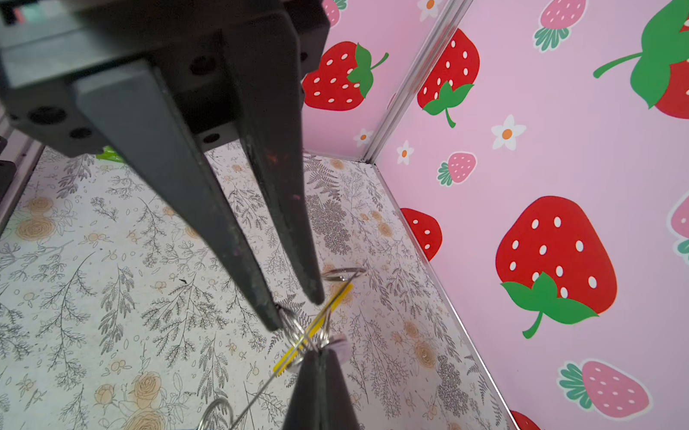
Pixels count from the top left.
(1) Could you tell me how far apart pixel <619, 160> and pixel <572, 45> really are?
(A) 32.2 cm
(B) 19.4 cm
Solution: (B) 19.4 cm
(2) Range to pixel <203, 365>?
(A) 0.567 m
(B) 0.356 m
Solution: (B) 0.356 m
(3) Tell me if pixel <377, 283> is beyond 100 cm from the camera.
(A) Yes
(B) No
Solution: (B) No
